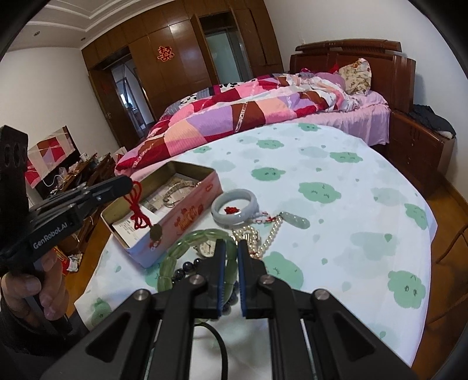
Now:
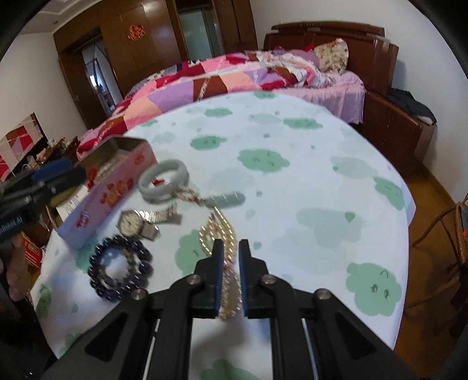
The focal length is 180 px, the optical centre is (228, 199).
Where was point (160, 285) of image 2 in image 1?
hidden
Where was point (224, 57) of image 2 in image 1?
[256, 82]
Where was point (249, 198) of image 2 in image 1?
[313, 225]
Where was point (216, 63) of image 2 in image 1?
[250, 88]
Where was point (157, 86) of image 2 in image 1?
[195, 110]
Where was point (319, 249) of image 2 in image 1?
[368, 262]
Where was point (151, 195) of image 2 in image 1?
[226, 222]
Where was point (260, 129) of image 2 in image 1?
[311, 162]
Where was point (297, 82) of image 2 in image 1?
[328, 106]
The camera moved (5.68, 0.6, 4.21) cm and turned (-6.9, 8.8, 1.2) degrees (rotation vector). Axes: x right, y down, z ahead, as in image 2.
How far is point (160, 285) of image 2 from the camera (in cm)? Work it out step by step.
In image 1: hidden, so can't triangulate
Depth by eye ≈ 14.3 cm
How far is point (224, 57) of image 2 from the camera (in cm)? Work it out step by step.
In image 1: (256, 82)
Lens distortion: too large to triangulate
Depth by eye ≈ 103.1 cm
